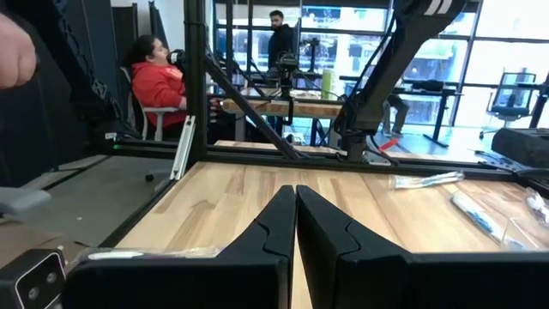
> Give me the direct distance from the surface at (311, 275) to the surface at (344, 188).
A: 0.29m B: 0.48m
B
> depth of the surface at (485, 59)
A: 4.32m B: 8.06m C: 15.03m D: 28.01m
A
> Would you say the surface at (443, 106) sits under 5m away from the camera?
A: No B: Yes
B
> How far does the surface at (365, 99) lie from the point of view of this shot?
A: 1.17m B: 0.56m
B
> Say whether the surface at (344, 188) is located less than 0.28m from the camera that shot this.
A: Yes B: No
B
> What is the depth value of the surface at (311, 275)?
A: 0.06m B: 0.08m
B
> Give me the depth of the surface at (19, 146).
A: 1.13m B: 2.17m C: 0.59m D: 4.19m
B
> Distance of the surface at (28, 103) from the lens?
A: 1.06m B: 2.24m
B
